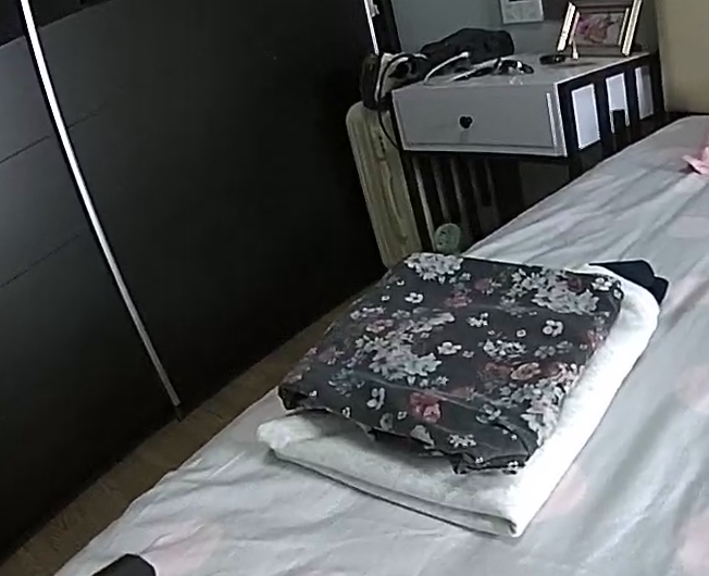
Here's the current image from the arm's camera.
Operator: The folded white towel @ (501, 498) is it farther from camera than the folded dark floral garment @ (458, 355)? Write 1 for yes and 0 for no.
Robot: 0
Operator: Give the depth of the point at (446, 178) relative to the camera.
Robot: Approximately 165.1 cm
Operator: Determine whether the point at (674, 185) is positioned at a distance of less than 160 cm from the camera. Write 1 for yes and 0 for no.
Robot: 1
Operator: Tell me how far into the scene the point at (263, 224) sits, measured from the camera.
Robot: Approximately 172.3 cm
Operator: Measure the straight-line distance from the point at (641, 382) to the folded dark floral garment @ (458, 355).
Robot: Approximately 16.1 cm
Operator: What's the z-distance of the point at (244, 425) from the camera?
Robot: Approximately 65.3 cm
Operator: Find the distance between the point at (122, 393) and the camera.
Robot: Approximately 154.4 cm
